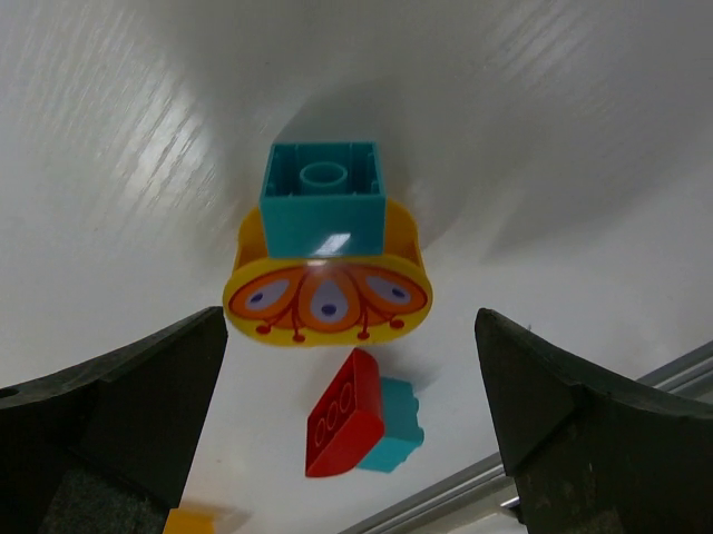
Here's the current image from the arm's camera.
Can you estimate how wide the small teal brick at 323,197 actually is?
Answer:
About 0.031 metres.
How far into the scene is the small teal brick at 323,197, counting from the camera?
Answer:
About 0.109 metres.
